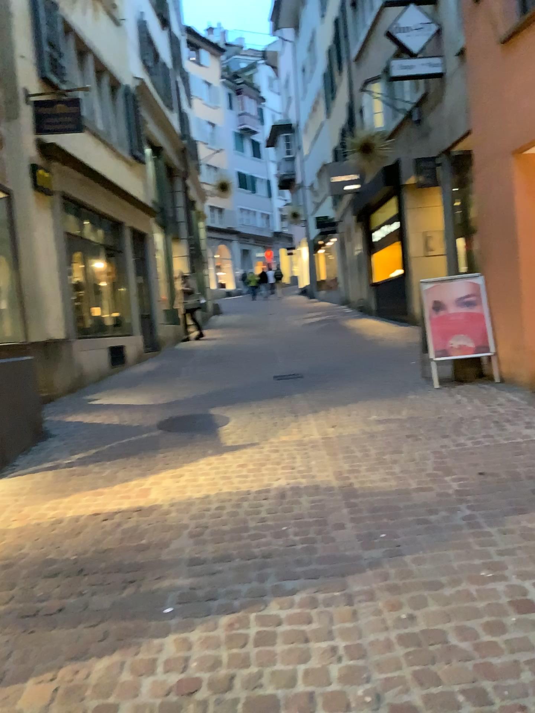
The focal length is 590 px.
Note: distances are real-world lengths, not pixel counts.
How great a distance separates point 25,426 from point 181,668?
328 centimetres

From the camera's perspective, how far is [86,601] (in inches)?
100

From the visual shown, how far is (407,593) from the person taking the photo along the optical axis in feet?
7.96

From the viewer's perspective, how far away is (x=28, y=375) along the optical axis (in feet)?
16.0

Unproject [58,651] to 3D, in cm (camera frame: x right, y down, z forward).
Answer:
(-78, 113, 221)

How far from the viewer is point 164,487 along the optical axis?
3883 mm

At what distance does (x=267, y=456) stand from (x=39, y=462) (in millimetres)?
1747

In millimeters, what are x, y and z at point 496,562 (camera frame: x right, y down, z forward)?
(1009, 940, 2598)

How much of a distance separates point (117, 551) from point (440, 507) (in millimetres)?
1734

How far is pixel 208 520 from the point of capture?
3305mm

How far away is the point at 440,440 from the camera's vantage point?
4402 millimetres

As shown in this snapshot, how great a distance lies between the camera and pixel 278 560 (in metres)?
2.80

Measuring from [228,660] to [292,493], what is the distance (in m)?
1.59

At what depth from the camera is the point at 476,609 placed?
7.42ft

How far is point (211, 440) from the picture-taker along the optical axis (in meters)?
4.95

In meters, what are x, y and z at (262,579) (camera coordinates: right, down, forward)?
(-0.02, 1.03, 2.63)

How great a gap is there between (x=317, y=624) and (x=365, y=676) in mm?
336
